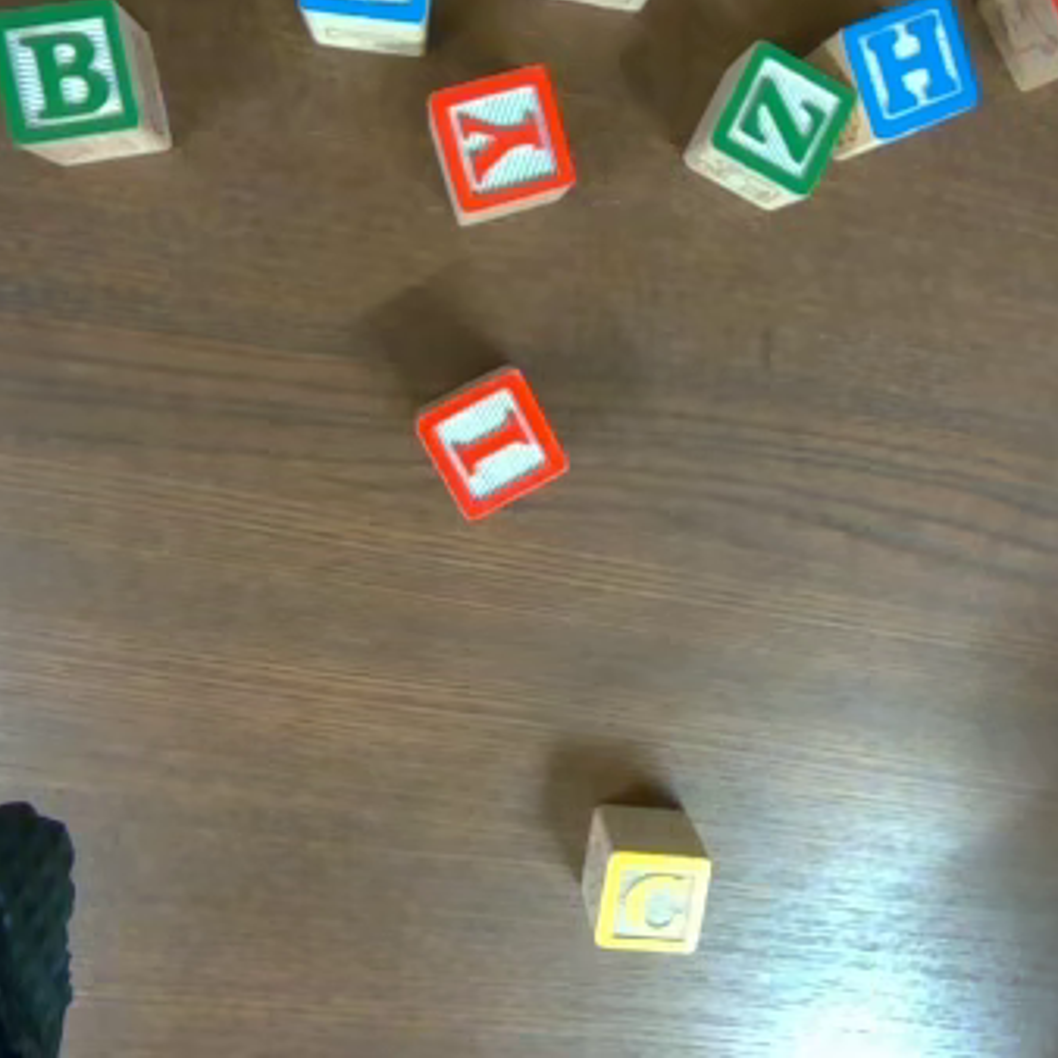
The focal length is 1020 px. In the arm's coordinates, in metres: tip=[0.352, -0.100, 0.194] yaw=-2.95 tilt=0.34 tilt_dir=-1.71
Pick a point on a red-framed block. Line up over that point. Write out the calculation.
Red-framed block: at (483, 430)
Where the gripper would land: (485, 520)
Offset right in the image ≈ -0.002 m
Offset up in the image ≈ 0.029 m
Image right, in the arm's axes = (cos(yaw), sin(yaw)) = (cos(-2.95), sin(-2.95)) = (-0.982, -0.190)
Image up, in the arm's axes = (-sin(yaw), cos(yaw)) = (0.190, -0.982)
Move = offset right × image right + offset up × image up = -0.002 × (-0.982, -0.190) + 0.029 × (0.190, -0.982) = (0.007, -0.028) m
Target = tip + move = (0.352, -0.100) + (0.007, -0.028) = (0.359, -0.128) m
Length of the move = √(0.007² + (-0.028)²) = 0.029 m
Lined up already (within 0.02 m)? 0.029 ≥ 0.02, so no
